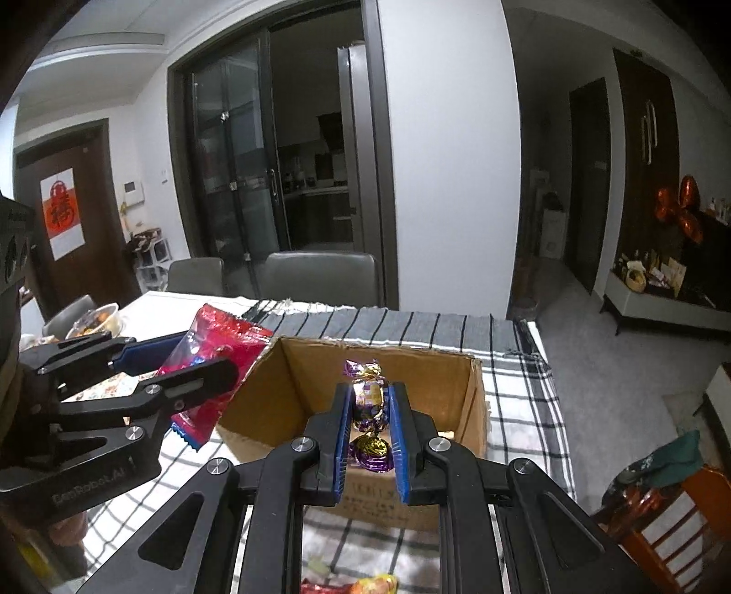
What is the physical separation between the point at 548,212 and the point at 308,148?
10.392 ft

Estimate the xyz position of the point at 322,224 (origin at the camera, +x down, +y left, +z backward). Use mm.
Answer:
(-1166, 615, -3477)

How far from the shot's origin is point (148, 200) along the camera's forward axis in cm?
165.3

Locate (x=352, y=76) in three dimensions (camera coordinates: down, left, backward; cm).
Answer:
(-130.3, 9.9, -113.3)

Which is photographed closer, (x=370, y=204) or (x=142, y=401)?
(x=142, y=401)

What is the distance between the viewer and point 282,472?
0.216 ft

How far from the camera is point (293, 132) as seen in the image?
3.087 metres

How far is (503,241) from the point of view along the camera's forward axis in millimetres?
1212

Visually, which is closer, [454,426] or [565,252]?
[454,426]

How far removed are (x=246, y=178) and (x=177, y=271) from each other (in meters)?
0.916

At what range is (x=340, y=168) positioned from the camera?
3.407 m

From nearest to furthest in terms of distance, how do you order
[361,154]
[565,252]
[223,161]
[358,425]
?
[358,425] → [361,154] → [223,161] → [565,252]

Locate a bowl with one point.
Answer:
(96, 320)

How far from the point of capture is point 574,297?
2085 mm

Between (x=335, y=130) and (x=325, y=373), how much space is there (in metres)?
3.626

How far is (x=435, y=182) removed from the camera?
1168 millimetres

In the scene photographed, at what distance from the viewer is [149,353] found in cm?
12.1

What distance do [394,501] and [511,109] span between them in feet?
4.562
